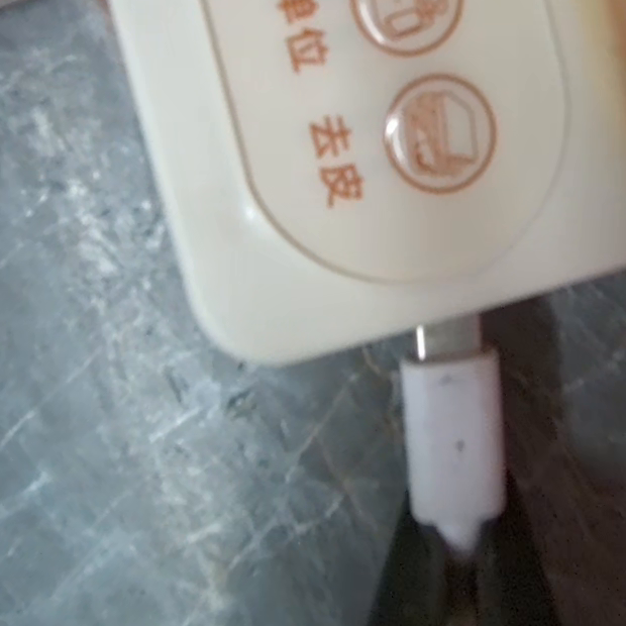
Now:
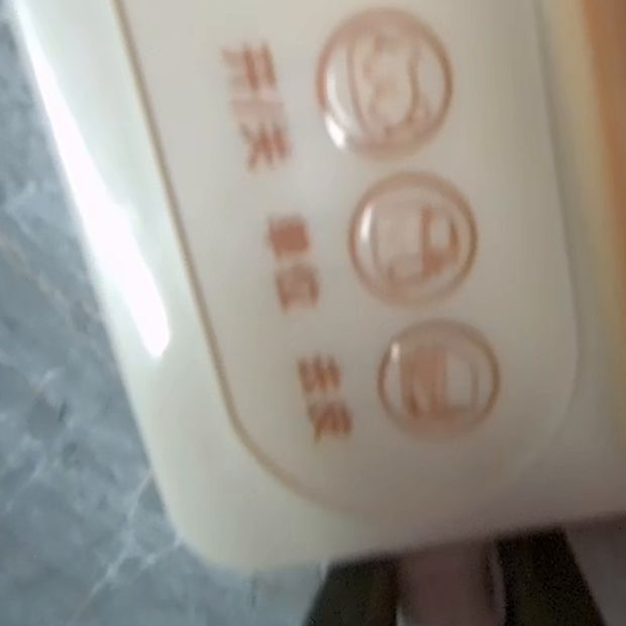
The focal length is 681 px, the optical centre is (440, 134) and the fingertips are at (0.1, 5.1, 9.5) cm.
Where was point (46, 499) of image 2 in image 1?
[206, 453]
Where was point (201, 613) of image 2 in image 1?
[337, 602]
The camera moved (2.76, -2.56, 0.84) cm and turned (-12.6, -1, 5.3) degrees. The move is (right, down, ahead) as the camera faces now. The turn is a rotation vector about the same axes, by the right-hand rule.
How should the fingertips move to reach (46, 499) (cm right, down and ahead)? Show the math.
In image 1: (206, 453)
Lens distortion: small
Without the rotation = (206, 453) rotated by (12.6, 1, -5.3) degrees = (258, 302)
Disparity in x = 258 - 46 = 212 px
Pixels from centre = 258 - 440 = -182 px
Depth = (focal length * move right - pixels from centre * move ahead) / disparity = (681 * 2.76 - (-182) * 0.84) / 212 = (1879.56 - (-152.88)) / 212 = 2032.44 / 212 = 9.6 cm
Right of the camera ≈ -5.6 cm
Down from the camera ≈ 4.8 cm
From the fingertips = (right, down, depth) - fingertips = (-5.6, 4.8, 9.6) - (0.1, 5.1, 9.5) = (-5.7, -0.3, 0.1) cm
Between the fingers? no
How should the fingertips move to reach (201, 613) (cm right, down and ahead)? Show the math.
In image 1: (337, 602)
Lens distortion: small
Without the rotation = (337, 602) rotated by (12.6, 1, -5.3) degrees = (392, 413)
Disparity in y = 413 - 613 = -200 px
Pixels from centre = 413 - 134 = 279 px
Depth = (focal length * move down - pixels from centre * move ahead) / disparity = (681 * (-2.56) - 279 * 0.84) / (-200) = (-1743.36 - 234.36) / (-200) = -1977.72 / (-200) = 9.9 cm
Right of the camera ≈ -3.5 cm
Down from the camera ≈ 6.5 cm
From the fingertips = (right, down, depth) - fingertips = (-3.5, 6.5, 9.9) - (0.1, 5.1, 9.5) = (-3.6, 1.4, 0.4) cm
Between the fingers? maybe
